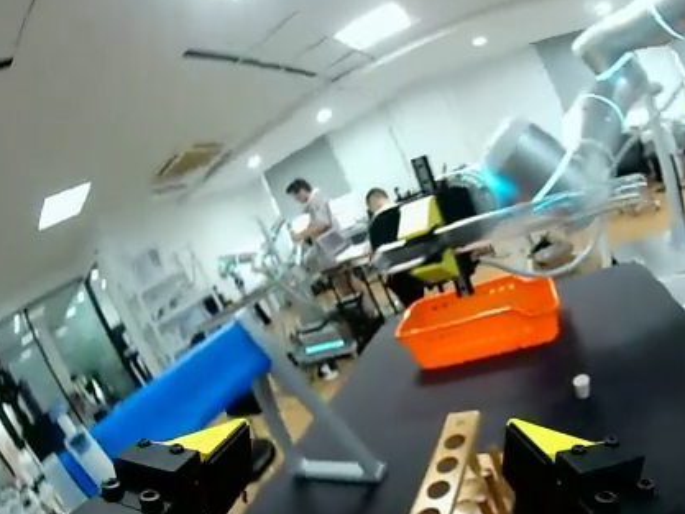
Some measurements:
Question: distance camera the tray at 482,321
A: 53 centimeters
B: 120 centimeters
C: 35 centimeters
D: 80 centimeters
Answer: A

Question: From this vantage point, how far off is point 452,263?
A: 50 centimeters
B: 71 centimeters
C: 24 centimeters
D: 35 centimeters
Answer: C

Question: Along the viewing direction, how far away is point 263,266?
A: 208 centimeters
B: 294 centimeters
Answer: B

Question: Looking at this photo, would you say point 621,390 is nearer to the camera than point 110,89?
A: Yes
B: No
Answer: A

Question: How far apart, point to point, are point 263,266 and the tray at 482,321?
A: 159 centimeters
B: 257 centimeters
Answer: B

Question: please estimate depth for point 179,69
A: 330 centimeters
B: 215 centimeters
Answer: B

